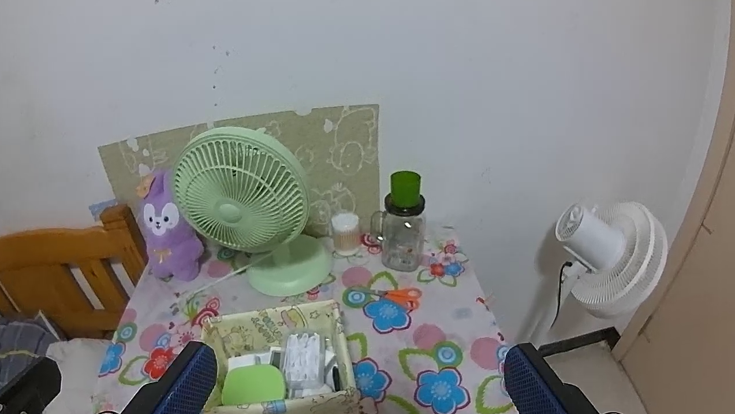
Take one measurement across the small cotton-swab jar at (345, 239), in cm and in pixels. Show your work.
Actual size ≈ 8.9 cm
Endpoints: (344, 212), (347, 255)
Size in pixels = √((347 − 344)² + (255 − 212)²) = 43 px
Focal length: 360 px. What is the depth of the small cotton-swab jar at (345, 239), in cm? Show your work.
Distance = focal length × actual size / size in pixels = 360 × 8.9 / 43 = 74.5 cm
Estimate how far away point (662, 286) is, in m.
0.947
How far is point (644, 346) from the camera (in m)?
1.040
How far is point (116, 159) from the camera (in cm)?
61.5
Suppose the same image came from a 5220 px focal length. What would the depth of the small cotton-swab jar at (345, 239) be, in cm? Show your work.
Distance = focal length × actual size / size in pixels = 5220 × 8.9 / 43 = 1080.4 cm
